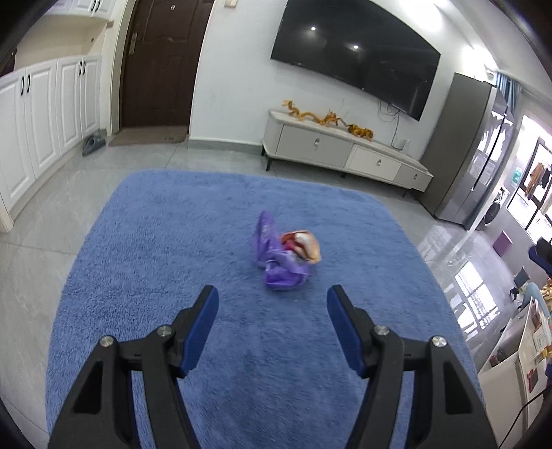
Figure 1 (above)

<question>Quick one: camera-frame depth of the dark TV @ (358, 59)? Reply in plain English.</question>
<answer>It's about 114.5 cm away.</answer>
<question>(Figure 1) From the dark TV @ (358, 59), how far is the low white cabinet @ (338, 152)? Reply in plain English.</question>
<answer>About 84.4 cm.</answer>
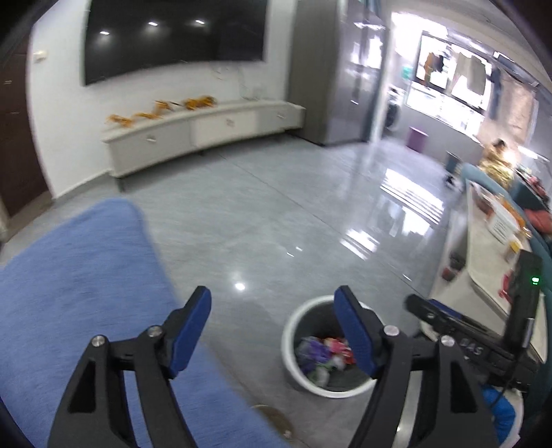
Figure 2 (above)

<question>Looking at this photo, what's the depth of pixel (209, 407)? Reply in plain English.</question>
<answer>I'd say 14.5 cm.</answer>
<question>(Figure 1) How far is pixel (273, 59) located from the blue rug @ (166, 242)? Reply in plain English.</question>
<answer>I get 150.9 cm.</answer>
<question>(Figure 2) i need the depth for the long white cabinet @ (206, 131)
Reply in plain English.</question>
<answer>About 141.5 cm from the camera.</answer>
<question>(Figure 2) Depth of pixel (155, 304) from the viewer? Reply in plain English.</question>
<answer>22.0 cm or so.</answer>
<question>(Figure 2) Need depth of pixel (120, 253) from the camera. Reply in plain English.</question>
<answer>Roughly 26.7 cm from the viewpoint.</answer>
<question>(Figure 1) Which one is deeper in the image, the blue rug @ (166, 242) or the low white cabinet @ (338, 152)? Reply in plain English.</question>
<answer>Probably the low white cabinet.</answer>
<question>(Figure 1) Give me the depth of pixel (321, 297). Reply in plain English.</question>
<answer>It's roughly 24.3 cm from the lens.</answer>
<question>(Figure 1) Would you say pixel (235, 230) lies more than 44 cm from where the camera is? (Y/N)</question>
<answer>N</answer>
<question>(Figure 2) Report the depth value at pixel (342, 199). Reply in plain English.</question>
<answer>Around 128.6 cm.</answer>
